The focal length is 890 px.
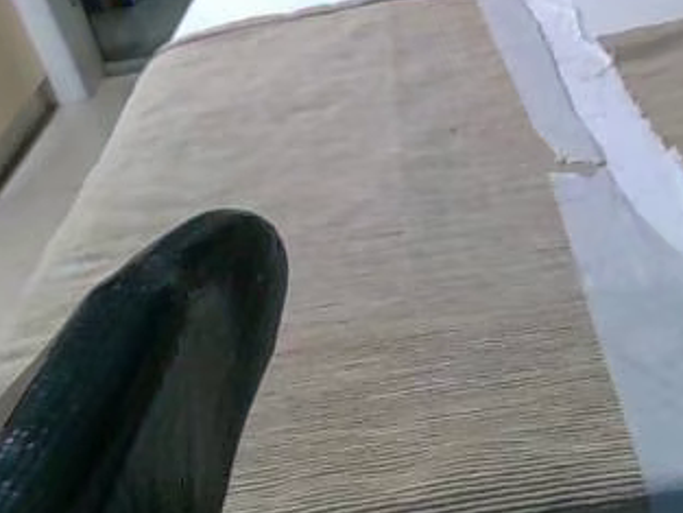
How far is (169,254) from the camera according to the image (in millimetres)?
87

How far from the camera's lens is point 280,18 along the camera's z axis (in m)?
0.451

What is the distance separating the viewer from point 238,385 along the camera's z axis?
0.316ft

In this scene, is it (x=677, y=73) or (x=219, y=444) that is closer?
(x=219, y=444)

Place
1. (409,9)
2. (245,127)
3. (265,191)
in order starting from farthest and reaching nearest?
(409,9) > (245,127) > (265,191)

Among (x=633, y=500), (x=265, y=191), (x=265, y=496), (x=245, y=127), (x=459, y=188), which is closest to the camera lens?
(x=633, y=500)

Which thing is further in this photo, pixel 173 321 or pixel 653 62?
pixel 653 62

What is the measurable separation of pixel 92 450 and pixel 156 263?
0.077 ft

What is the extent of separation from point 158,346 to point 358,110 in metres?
0.289

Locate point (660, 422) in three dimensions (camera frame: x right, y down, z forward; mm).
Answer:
(72, 37, 195)

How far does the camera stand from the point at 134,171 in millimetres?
350

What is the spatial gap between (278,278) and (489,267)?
148mm

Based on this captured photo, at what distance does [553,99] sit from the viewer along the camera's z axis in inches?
12.82

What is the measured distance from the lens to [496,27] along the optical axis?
1.281 ft

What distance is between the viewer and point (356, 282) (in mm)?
262

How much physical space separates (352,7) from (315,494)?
0.302 m

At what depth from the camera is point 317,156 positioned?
32.9cm

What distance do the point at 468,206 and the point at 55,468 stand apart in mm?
227

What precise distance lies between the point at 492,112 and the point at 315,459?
0.167 meters

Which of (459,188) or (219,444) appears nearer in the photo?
(219,444)

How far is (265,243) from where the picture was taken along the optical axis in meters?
0.106

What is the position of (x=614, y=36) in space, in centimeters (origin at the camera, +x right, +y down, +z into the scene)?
(11.5, -9.3, 35.5)

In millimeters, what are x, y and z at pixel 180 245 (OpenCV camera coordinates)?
(-16, -1, 90)
